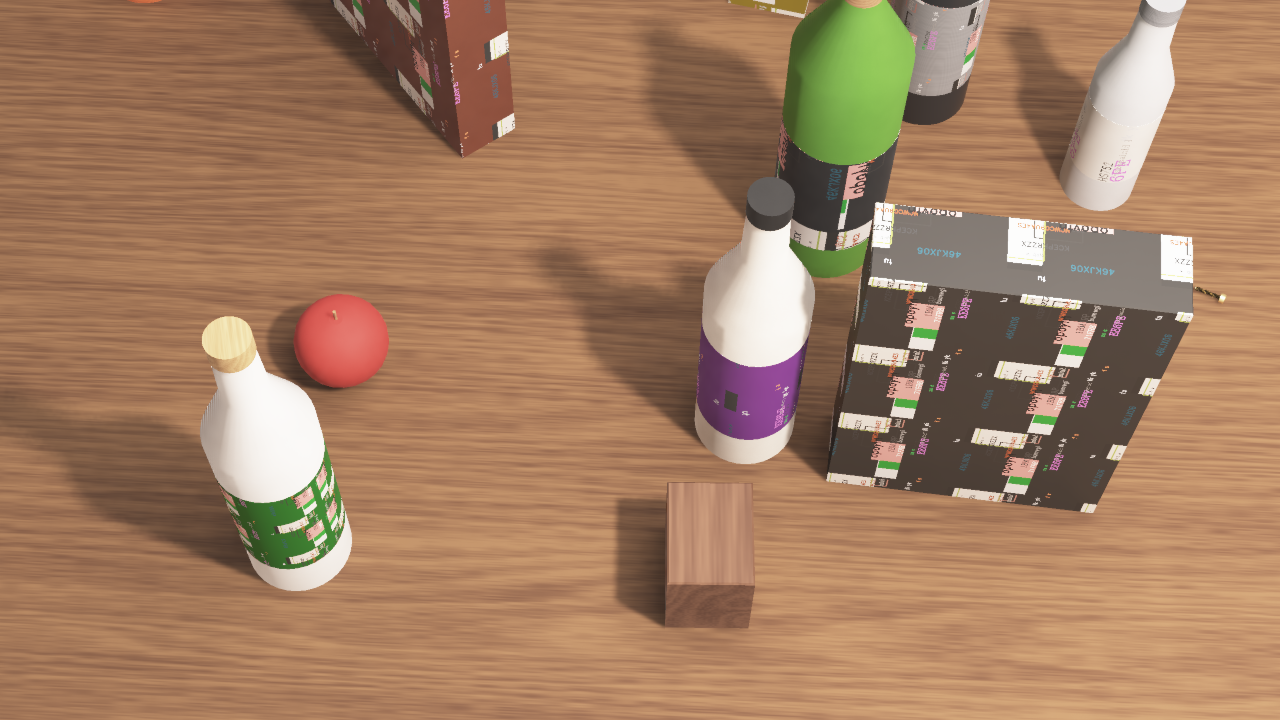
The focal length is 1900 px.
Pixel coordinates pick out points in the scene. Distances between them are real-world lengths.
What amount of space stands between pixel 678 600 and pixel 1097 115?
502 mm

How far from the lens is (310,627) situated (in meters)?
1.372

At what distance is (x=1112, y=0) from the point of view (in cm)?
166.7

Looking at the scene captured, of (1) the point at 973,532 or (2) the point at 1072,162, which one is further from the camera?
(2) the point at 1072,162

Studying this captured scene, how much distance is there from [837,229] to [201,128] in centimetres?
54.2

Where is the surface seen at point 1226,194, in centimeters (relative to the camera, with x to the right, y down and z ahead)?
(48.3, -13.6, 156.6)

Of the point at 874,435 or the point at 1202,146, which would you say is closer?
the point at 874,435

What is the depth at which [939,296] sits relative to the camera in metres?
1.191

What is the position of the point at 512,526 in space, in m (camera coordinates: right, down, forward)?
(-0.095, 0.124, 1.413)

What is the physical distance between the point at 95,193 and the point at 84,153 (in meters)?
0.043

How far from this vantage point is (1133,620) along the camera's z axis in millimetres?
1380

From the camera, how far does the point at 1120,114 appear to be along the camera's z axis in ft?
4.751

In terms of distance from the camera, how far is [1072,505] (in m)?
1.415

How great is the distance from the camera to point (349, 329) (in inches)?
55.93

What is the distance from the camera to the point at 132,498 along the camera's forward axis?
1422 millimetres

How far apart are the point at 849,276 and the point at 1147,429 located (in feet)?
0.853
